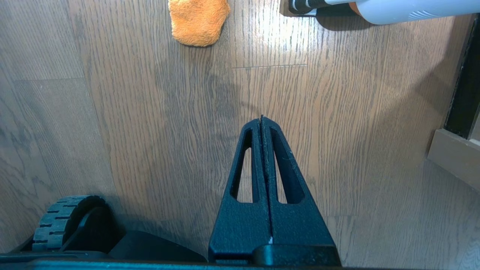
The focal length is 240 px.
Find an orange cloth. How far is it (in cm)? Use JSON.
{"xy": [197, 15], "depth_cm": 35.2}
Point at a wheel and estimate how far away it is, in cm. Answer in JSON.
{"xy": [59, 222], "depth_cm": 39.2}
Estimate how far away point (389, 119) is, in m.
0.441
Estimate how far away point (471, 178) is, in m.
0.376
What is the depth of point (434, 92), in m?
0.424
